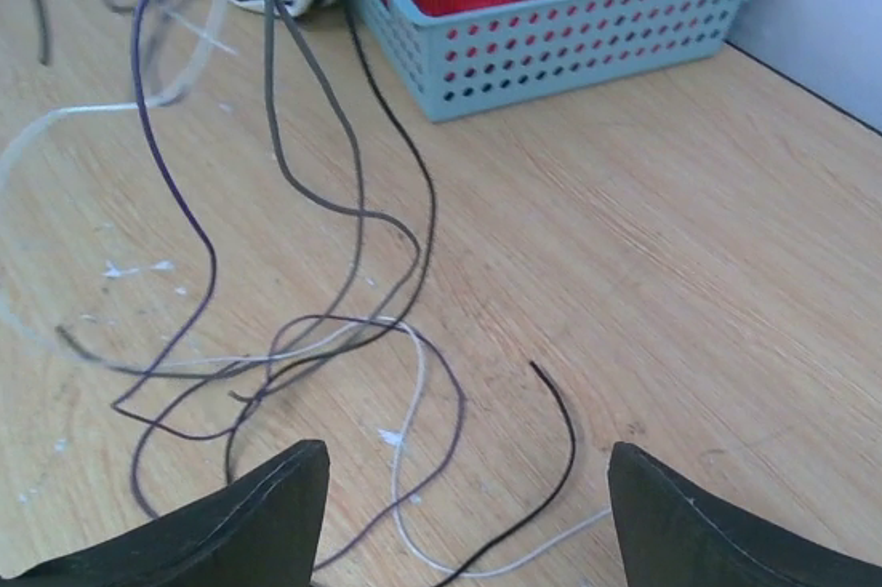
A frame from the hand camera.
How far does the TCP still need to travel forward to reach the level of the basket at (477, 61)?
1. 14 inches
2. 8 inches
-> 1
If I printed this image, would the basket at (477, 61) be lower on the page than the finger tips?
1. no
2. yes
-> 1
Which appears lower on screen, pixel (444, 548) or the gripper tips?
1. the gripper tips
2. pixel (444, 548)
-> 2
